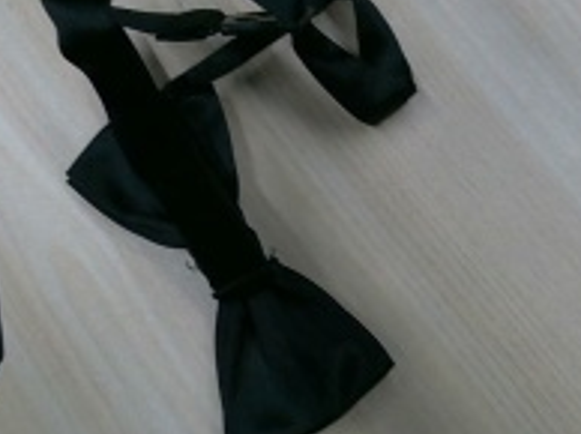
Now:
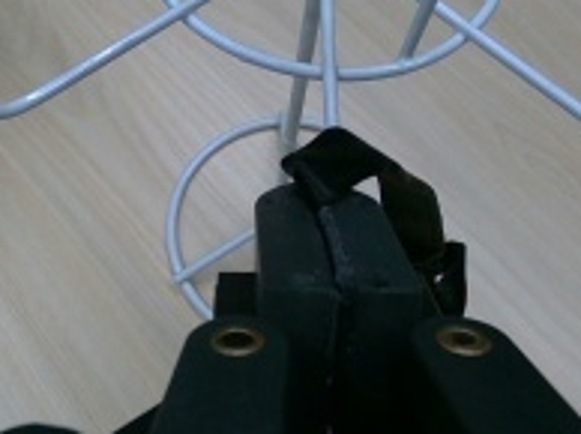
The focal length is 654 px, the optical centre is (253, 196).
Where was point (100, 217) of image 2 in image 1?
out of view
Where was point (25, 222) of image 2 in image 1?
out of view
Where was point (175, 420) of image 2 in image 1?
on the gripper
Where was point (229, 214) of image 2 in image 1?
out of view
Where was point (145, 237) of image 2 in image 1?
out of view
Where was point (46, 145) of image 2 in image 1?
out of view
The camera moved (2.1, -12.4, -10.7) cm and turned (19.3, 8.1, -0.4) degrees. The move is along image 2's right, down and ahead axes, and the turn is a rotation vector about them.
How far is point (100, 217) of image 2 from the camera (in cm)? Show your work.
In image 1: out of view, so can't triangulate
Estimated depth ≈ 35.9 cm
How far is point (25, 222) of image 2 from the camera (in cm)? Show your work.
In image 1: out of view, so can't triangulate
Estimated depth ≈ 35.7 cm
